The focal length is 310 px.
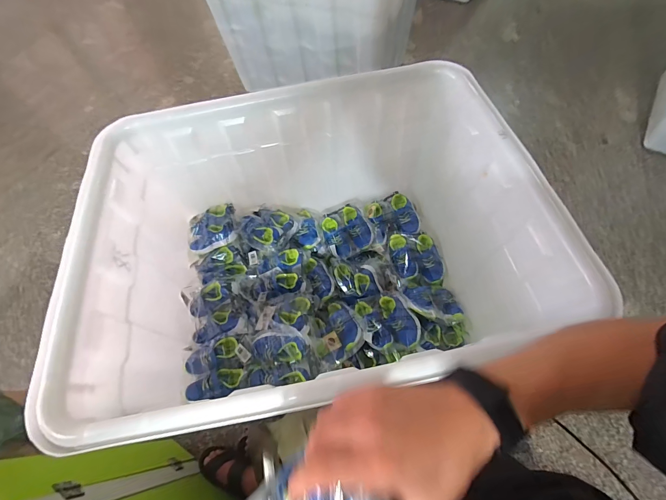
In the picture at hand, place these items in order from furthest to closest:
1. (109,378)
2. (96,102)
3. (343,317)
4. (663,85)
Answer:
1. (96,102)
2. (663,85)
3. (343,317)
4. (109,378)

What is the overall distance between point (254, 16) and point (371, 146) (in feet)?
3.22

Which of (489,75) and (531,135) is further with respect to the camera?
(489,75)

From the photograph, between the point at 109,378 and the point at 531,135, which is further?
the point at 531,135

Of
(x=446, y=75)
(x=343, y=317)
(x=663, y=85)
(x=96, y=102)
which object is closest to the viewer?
(x=446, y=75)

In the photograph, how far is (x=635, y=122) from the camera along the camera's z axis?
1482 millimetres

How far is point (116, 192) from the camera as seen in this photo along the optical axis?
76.2 centimetres

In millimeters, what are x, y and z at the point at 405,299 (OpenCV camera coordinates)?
(225, 154, 972)

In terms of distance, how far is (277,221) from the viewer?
108.5cm

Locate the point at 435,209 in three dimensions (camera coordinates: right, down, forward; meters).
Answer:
(0.327, -0.128, 1.005)

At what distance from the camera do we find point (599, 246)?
1.28 metres

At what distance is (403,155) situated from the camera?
100.1cm

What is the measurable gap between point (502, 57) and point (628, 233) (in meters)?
1.09

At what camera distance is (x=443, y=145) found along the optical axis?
0.87 metres

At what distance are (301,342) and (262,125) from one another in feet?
1.94

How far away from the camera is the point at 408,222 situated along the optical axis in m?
1.10

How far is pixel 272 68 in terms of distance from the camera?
162.3 centimetres

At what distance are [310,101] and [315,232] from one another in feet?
1.48

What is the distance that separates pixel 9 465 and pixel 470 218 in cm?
102.9

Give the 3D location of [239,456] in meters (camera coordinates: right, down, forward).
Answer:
(-0.274, 0.606, 0.922)

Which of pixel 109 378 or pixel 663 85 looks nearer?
pixel 109 378

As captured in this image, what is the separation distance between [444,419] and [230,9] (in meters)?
1.82

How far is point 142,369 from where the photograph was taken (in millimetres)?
704
